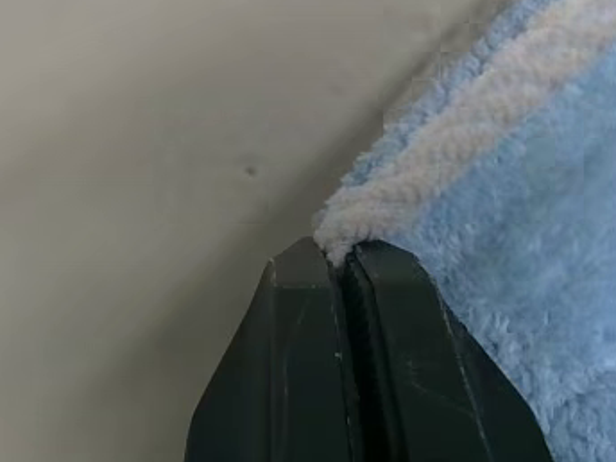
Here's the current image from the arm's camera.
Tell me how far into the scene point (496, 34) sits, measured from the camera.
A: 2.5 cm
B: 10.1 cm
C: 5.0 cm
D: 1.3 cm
B

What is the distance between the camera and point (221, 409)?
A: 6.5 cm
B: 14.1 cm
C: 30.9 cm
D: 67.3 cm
A

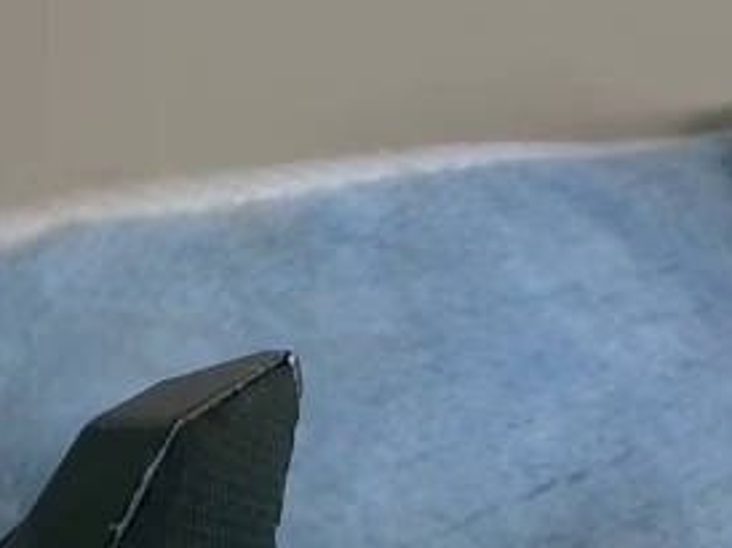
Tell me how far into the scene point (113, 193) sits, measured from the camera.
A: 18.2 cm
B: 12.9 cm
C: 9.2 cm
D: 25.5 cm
A

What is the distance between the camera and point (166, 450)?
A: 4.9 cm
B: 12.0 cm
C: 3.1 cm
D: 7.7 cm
D

